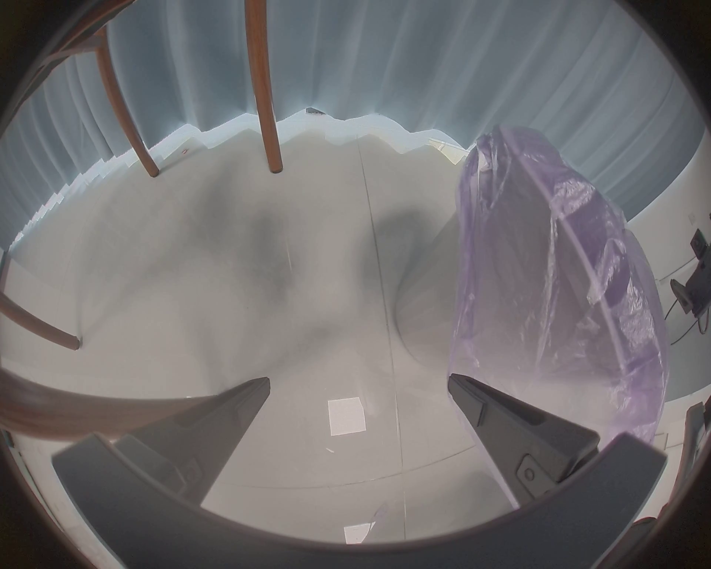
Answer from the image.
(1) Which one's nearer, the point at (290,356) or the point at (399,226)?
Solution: point at (290,356)
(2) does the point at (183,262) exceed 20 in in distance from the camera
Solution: no
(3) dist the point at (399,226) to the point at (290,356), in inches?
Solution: 11.2
